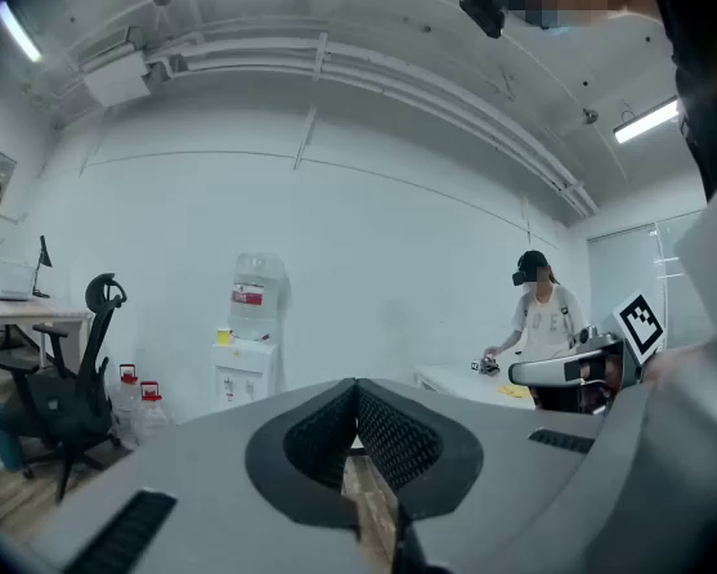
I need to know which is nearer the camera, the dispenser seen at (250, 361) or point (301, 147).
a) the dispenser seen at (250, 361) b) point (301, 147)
a
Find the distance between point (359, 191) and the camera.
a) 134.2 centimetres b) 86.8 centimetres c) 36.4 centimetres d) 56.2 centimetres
a
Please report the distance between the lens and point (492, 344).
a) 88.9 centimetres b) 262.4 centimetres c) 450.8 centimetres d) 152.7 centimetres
d
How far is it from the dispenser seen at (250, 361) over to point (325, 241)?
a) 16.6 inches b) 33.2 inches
b
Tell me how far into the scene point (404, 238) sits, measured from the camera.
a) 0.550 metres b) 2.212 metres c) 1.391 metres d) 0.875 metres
c
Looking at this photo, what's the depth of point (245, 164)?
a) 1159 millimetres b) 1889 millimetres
a
